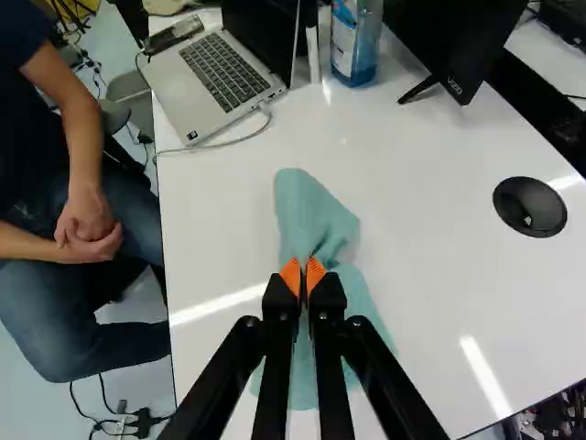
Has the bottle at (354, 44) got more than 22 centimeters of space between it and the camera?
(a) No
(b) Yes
(b) Yes
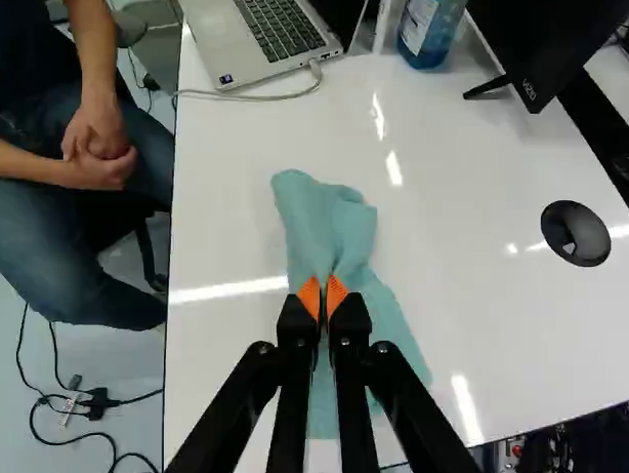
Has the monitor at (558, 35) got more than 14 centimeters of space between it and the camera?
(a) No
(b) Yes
(b) Yes
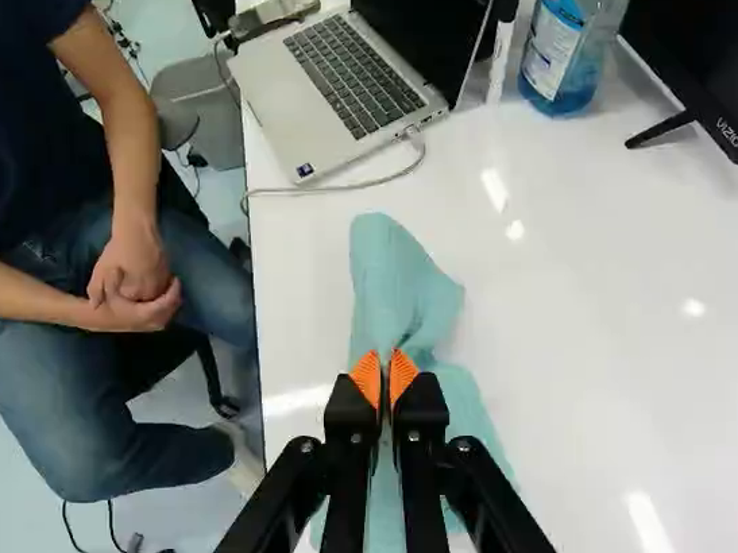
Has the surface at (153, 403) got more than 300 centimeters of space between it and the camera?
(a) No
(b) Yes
(a) No
